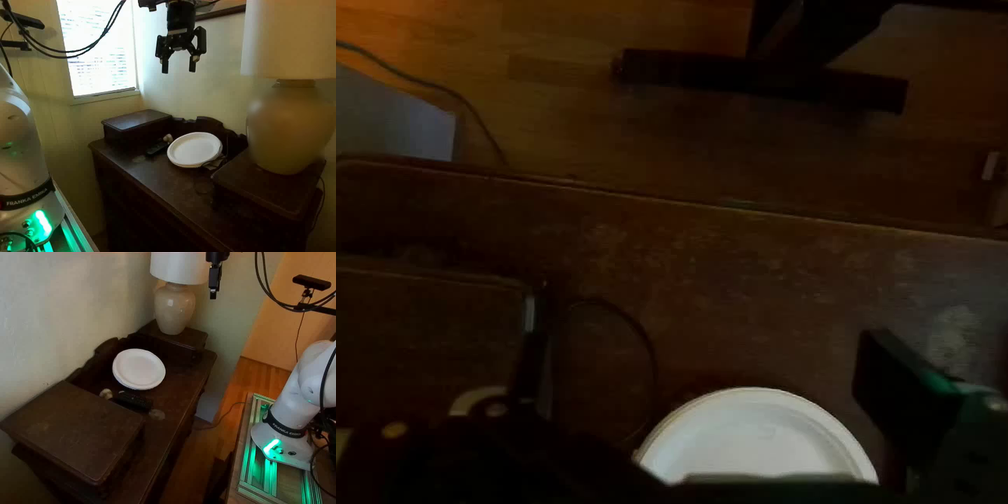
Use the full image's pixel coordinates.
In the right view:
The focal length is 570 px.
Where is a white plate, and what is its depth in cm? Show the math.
Position in the image: (760, 435)
Edges: (647, 435), (853, 435)
Size in the image = 853 - 647 = 206 px
Physical size ≈ 20.1 cm
Distance = focal length × physical size / size in the image = 570 × 20.1 / 206 = 55.6 cm
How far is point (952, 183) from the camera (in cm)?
160.5
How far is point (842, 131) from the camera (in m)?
1.61
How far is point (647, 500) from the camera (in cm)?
8.3
